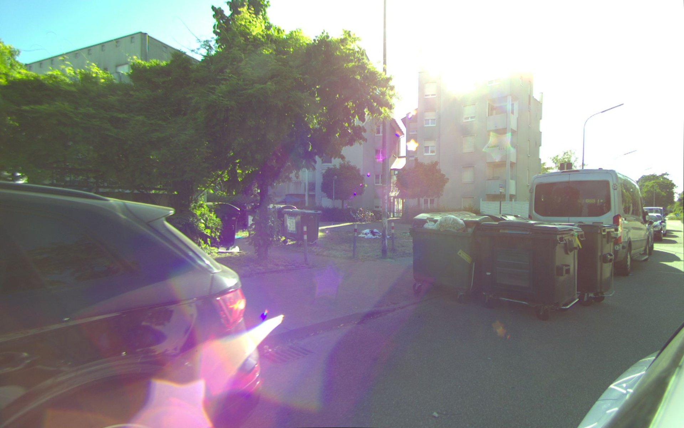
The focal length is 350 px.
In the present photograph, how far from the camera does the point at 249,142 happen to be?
828cm

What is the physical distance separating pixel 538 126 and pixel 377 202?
58.1 ft

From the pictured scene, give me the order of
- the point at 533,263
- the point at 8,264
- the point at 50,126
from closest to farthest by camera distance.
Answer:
the point at 8,264, the point at 533,263, the point at 50,126

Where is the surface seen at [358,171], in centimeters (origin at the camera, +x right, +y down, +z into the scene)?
(189, -328, 3127)

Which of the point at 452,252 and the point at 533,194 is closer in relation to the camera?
the point at 452,252

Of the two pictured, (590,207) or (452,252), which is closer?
(452,252)

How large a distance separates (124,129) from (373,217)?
26.1 metres

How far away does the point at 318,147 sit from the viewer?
9.34 m

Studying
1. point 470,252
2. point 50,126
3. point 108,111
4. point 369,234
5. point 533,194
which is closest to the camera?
point 470,252

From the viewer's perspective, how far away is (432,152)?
3435 cm

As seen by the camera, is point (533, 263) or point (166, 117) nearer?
point (533, 263)

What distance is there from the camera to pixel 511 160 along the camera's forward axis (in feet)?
97.4

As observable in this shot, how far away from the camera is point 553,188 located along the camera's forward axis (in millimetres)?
8900

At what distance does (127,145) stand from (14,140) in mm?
1839

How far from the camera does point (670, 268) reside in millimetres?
9190

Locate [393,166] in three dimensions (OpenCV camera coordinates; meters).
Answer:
(6.42, -4.82, 40.68)

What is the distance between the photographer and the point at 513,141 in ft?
103

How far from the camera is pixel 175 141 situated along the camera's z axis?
7.17 metres

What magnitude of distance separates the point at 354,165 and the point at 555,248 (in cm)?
2716

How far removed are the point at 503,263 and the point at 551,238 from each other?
79 centimetres

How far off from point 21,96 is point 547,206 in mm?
11657

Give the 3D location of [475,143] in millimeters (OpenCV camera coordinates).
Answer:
(12393, -5723, 31793)

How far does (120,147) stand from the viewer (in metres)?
6.89
